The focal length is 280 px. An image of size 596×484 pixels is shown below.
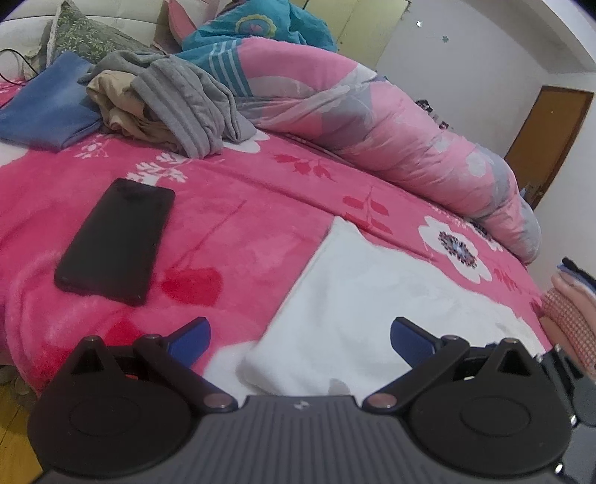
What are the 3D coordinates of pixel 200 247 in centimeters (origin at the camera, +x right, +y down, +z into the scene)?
(-9.1, -0.5, 24.4)

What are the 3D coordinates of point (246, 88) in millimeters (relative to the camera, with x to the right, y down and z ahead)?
(-135, -414, 597)

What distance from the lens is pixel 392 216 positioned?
55.8 centimetres

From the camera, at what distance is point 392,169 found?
70.0 cm

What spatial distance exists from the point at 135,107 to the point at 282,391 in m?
0.42

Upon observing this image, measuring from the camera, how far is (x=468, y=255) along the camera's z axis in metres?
0.60

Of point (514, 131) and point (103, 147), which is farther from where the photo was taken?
point (514, 131)

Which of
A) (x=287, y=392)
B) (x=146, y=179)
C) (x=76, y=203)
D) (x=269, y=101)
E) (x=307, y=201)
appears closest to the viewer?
(x=287, y=392)

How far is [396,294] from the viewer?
291 millimetres

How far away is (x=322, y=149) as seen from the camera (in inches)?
27.80

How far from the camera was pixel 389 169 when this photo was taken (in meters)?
0.70

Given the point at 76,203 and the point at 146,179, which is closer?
the point at 76,203

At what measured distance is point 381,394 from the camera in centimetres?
6.2

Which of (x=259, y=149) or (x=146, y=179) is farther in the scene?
(x=259, y=149)

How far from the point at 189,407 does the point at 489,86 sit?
3.10 meters

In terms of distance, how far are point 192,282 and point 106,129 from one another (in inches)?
13.66

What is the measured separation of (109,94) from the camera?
0.976 ft

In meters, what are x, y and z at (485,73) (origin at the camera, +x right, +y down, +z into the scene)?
(1.810, -1.754, 1.809)

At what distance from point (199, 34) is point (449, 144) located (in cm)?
84.7

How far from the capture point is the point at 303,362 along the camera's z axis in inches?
6.71

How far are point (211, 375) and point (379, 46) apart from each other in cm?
239.1

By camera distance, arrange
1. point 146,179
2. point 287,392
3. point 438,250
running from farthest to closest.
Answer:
1. point 438,250
2. point 146,179
3. point 287,392

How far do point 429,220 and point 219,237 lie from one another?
0.56 meters
